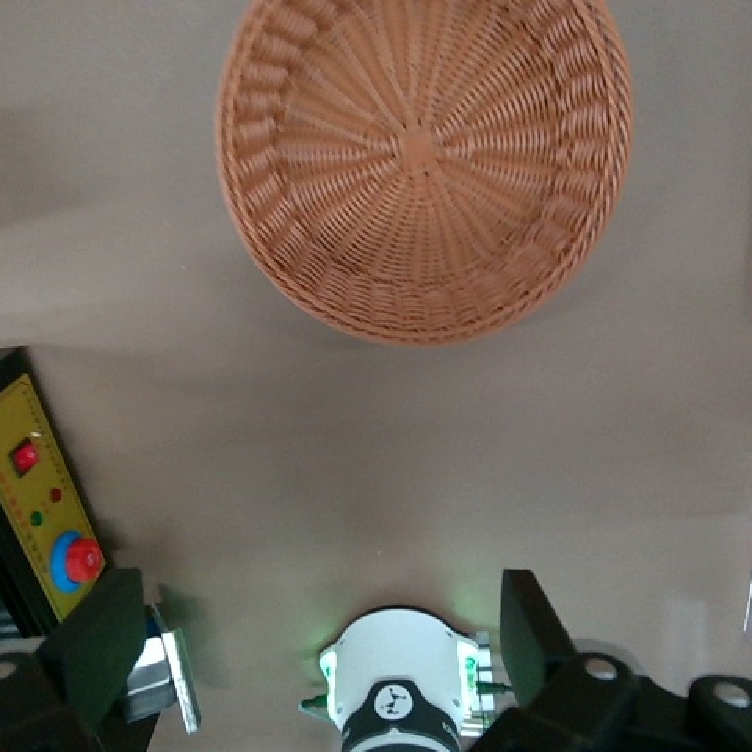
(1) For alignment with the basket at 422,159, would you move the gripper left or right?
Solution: Right for the basket at 422,159.
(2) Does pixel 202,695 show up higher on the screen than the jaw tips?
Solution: No.
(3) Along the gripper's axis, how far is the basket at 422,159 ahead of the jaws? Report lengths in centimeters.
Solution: 34.4 centimetres along the approach axis.
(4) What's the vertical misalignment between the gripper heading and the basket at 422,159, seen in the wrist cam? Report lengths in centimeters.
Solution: 17.4 centimetres up.
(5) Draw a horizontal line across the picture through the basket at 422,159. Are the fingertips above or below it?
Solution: The fingertips appear below the basket at 422,159 in the picture.
